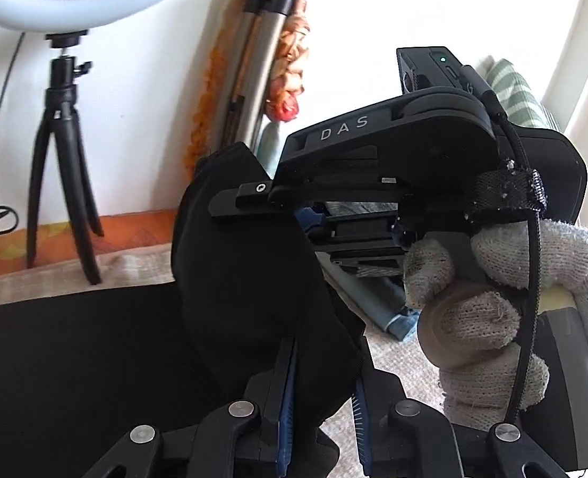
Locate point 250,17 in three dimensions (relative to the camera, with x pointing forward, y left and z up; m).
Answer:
(0.289, 0.051, 0.236)

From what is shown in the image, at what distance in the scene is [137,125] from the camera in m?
0.332

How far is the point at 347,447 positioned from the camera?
0.691ft

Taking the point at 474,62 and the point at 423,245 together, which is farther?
the point at 474,62

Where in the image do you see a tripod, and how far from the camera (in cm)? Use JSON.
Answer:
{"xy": [65, 131], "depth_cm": 21.4}

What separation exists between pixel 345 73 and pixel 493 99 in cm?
39.1

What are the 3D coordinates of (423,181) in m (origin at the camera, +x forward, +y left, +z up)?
(0.106, -0.044, 0.021)

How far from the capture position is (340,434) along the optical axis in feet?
0.721

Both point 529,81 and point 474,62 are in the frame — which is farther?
point 529,81

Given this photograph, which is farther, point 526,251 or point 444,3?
point 444,3

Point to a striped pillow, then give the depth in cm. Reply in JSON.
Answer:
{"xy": [517, 88], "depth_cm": 54.7}

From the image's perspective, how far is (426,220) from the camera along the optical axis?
4.44 inches

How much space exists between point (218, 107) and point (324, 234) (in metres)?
0.245

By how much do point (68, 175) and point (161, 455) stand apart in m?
0.256

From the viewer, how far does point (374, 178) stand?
0.115 metres

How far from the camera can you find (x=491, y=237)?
3.76 inches

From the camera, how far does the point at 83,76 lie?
25.9cm

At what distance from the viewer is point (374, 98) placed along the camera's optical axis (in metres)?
0.499

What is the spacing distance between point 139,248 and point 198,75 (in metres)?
0.205
